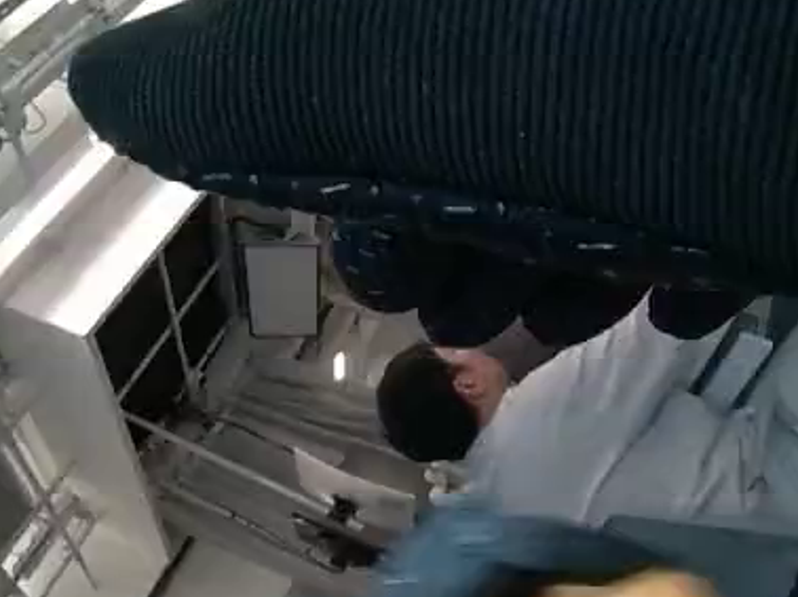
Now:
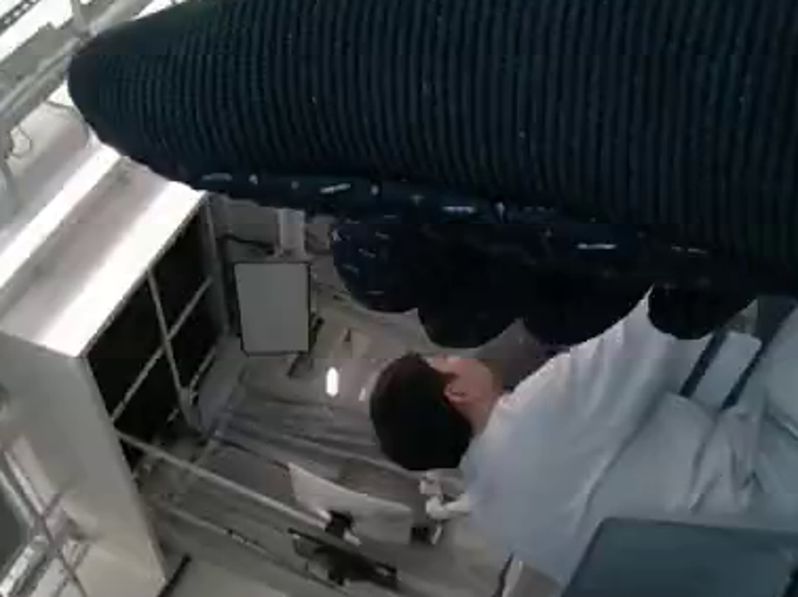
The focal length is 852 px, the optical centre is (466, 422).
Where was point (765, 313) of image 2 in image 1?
[778, 314]
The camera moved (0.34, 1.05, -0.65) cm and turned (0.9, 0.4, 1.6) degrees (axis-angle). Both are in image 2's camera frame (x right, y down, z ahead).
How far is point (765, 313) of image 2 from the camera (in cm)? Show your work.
Match in image 1: (778, 314)
Lens distortion: small
With the camera's turn undone = (778, 314) rotated by (-0.9, -0.4, -1.6) degrees = (768, 319)
Disparity in y = 319 − 313 = 6 px, too small to triangulate
Estimated depth ≈ 153.2 cm
